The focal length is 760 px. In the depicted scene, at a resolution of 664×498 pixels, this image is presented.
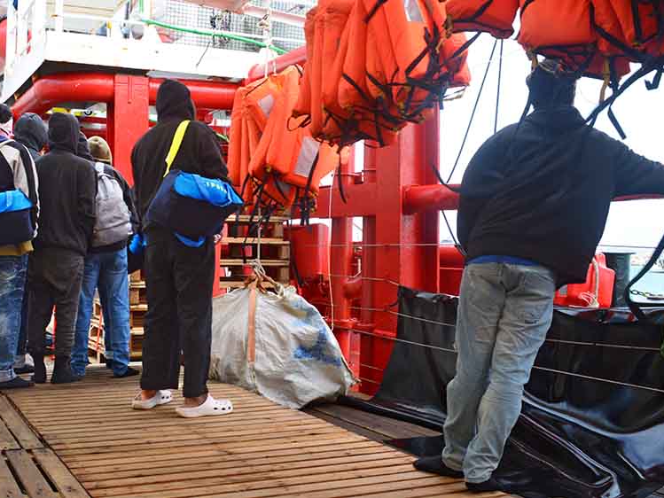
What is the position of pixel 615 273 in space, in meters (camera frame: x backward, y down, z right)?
(-5.77, 0.18, 2.11)

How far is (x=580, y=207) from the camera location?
2.84m

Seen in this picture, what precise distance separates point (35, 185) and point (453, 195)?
263cm

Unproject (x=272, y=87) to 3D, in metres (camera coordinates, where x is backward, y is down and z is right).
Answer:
(-5.71, -1.22, -0.45)

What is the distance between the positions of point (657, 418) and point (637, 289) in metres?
0.74

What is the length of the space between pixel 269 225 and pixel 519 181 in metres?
4.87

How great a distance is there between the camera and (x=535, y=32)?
8.60 ft

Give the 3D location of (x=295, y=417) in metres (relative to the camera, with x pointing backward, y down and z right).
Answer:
(-4.06, 0.90, -0.19)

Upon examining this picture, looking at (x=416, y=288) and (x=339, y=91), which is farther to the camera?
(x=416, y=288)

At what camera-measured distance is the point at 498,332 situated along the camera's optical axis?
2.96 metres

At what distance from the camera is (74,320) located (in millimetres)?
4835

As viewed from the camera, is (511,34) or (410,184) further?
(410,184)

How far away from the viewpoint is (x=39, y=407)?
4103mm

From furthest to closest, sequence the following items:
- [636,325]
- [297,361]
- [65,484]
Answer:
[297,361] → [636,325] → [65,484]

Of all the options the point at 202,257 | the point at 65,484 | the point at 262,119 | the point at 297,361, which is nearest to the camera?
the point at 65,484

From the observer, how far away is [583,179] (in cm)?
283

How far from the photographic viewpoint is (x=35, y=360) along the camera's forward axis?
192 inches

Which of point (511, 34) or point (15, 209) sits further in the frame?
point (15, 209)

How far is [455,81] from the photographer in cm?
358

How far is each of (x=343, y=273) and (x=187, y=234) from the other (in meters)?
2.61

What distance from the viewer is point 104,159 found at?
18.1 ft

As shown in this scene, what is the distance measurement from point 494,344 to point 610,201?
2.28 feet

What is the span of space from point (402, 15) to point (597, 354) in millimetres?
1807
